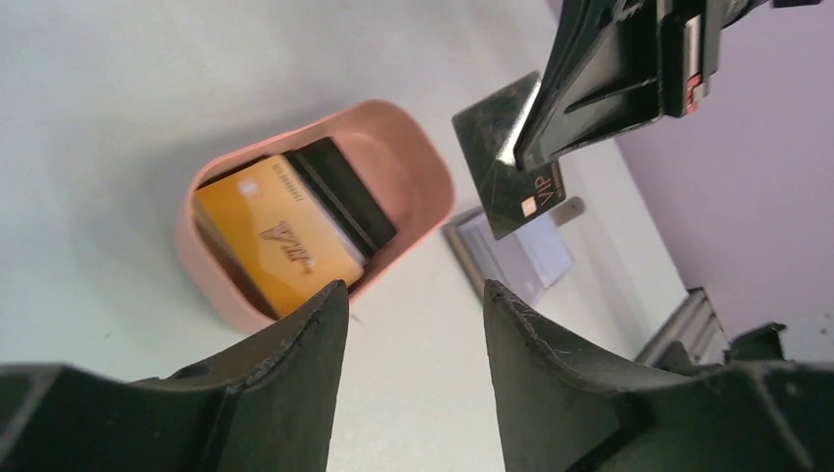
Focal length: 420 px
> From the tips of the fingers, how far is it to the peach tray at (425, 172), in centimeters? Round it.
18 centimeters
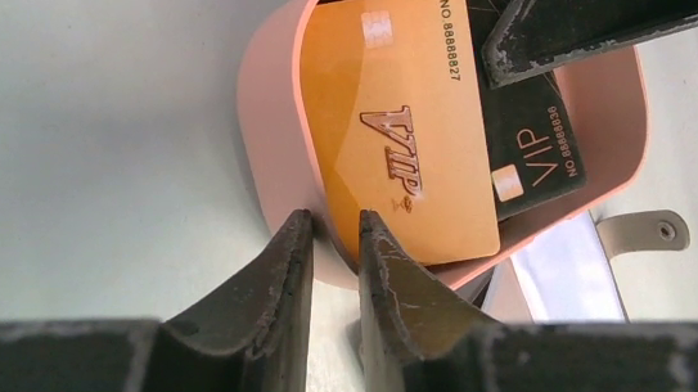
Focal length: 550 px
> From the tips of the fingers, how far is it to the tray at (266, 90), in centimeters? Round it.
4 centimeters
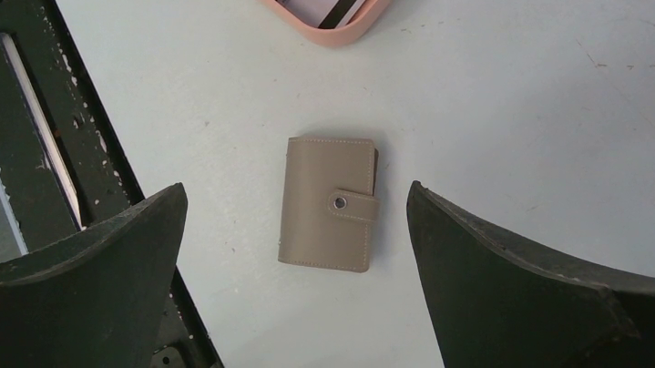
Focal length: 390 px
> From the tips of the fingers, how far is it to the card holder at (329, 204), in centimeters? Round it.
16 centimeters
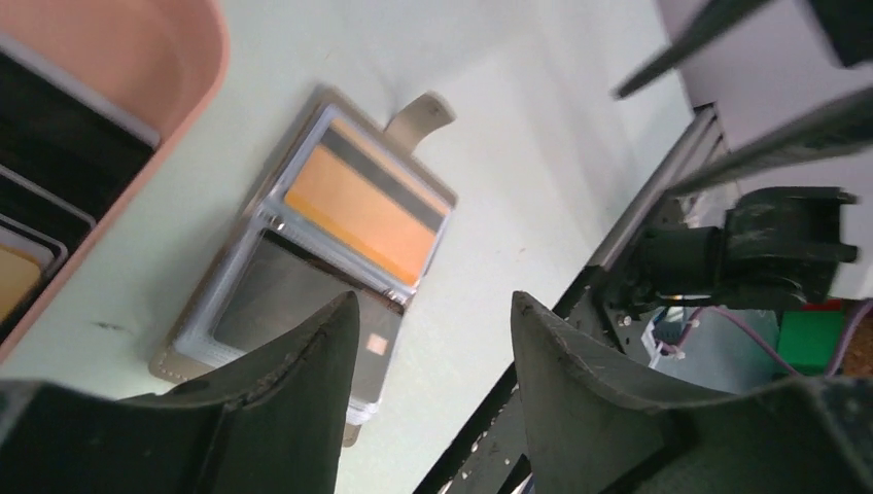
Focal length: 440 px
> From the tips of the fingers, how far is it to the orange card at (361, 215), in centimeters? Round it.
9 centimeters
